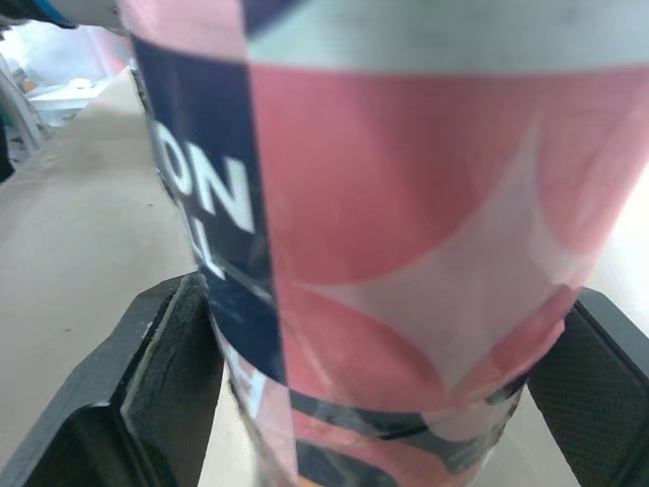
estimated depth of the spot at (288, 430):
0.064 meters.
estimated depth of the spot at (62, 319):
0.133 meters.
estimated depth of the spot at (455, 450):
0.066 meters.
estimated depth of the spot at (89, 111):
0.290 meters.
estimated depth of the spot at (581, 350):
0.067 meters.
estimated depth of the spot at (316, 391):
0.057 meters.
